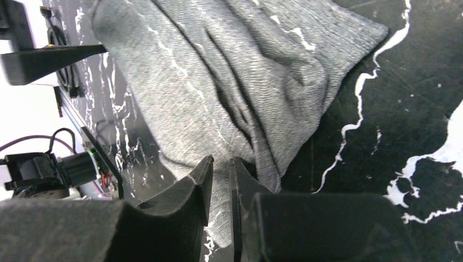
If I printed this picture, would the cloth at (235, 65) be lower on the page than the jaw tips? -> No.
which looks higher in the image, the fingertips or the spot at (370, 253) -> The fingertips.
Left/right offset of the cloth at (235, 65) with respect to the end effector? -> Right: 0.4in.
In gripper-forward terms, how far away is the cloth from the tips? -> 1.3in.
